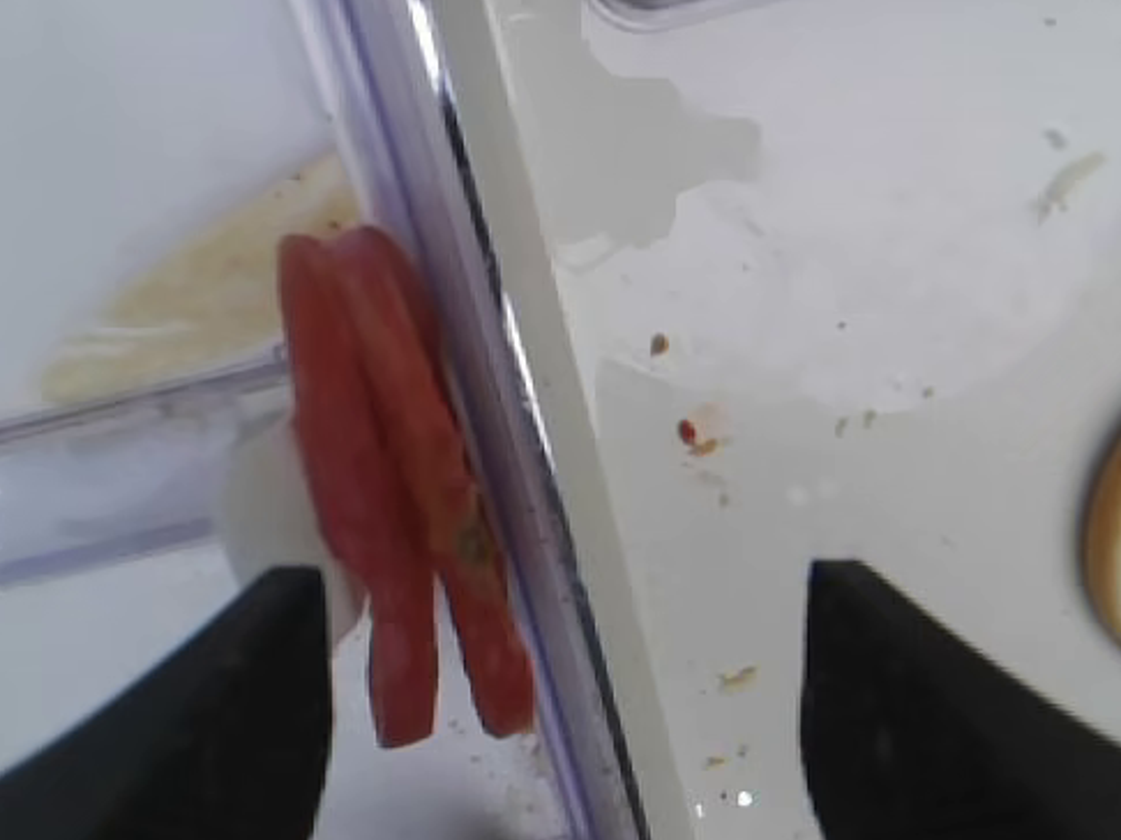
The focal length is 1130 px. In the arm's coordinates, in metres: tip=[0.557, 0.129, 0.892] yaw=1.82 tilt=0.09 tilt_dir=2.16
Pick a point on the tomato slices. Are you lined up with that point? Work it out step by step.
Tomato slices: at (397, 508)
Where the gripper would land: (514, 344)
Offset right in the picture ≈ -0.021 m
Offset up in the picture ≈ -0.014 m
Picture right, in the arm's axes = (cos(yaw), sin(yaw)) = (cos(1.82), sin(1.82)) = (-0.247, 0.969)
Picture up, in the arm's axes = (-sin(yaw), cos(yaw)) = (-0.969, -0.247)
Move = offset right · picture right + offset up · picture up = -0.021 · (-0.247, 0.969) + (-0.014) · (-0.969, -0.247) = (0.019, -0.017) m
New position = tip + move = (0.557, 0.129) + (0.019, -0.017) = (0.576, 0.112) m
Distance to move = √(0.019² + (-0.017)²) = 0.025 m
Lined up (within 0.02 m)? 0.025 ≥ 0.02, so no
